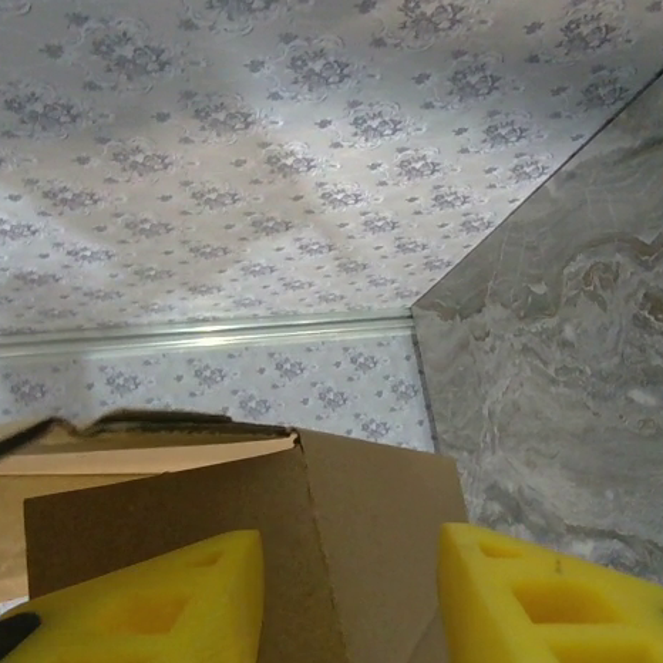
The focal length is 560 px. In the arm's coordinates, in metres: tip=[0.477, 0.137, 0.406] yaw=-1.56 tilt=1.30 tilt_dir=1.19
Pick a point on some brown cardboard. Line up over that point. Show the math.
Brown cardboard: pixel (347, 512)
Going straight down, the gripper lands: right of the picture
Gap right in the picture: about -0.020 m
Gap up in the picture: about -0.001 m
Picture right, in the arm's axes = (cos(yaw), sin(yaw)) = (cos(-1.56), sin(-1.56)) = (0.011, -1.000)
Picture up, in the arm's axes = (-sin(yaw), cos(yaw)) = (1.000, 0.011)
Move = gap right * picture right + gap up * picture up = -0.020 * (0.011, -1.000) + (-0.001) * (1.000, 0.011) = (-0.001, 0.020) m
Goal = tip + move = (0.477, 0.137) + (-0.001, 0.020) = (0.476, 0.157) m
Length of the move = sqrt((-0.001)^2 + 0.020^2) = 0.02002 m
Lined up to begin with (within 0.02 m)? 0.02002 >= 0.02, so no
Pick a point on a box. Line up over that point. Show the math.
Box: pixel (110, 494)
Going straight down, the gripper lands: right of the picture
Gap right in the picture: about -0.034 m
Gap up in the picture: about 0.003 m
Picture right, in the arm's axes = (cos(yaw), sin(yaw)) = (cos(-1.56), sin(-1.56)) = (0.011, -1.000)
Picture up, in the arm's axes = (-sin(yaw), cos(yaw)) = (1.000, 0.011)
Move = gap right * picture right + gap up * picture up = -0.034 * (0.011, -1.000) + 0.003 * (1.000, 0.011) = (0.003, 0.034) m
Goal = tip + move = (0.477, 0.137) + (0.003, 0.034) = (0.480, 0.171) m
Length of the move = sqrt(0.003^2 + 0.034^2) = 0.034 m
Lined up to begin with (within 0.02 m)? 0.034 >= 0.02, so no
